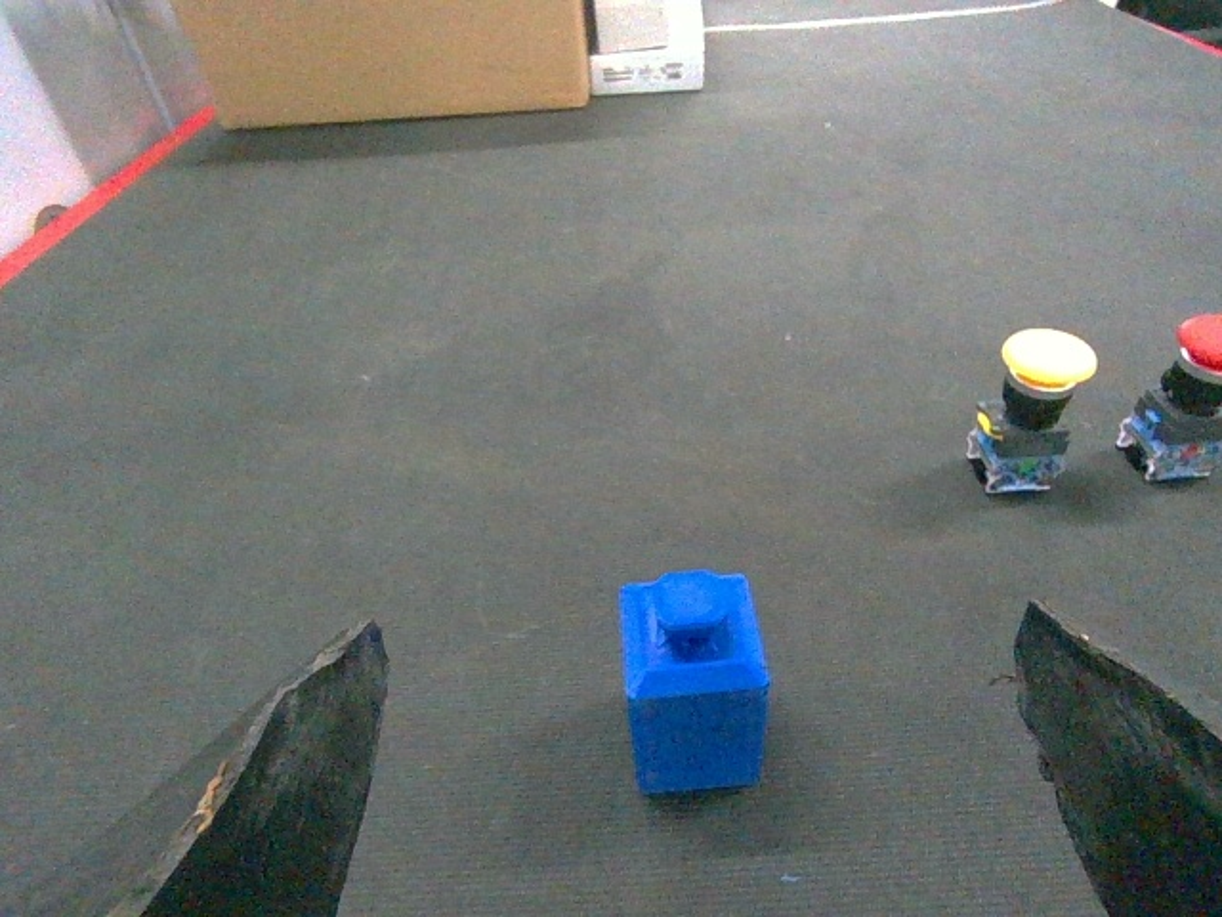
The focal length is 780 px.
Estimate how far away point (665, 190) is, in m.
0.717
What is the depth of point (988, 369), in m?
0.464
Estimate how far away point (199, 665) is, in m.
0.342
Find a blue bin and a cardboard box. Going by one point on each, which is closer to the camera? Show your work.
Blue bin: at (694, 648), depth ≈ 24.1 cm
Cardboard box: at (673, 67), depth ≈ 92.5 cm
Comparison: 24.1 < 92.5
Answer: blue bin
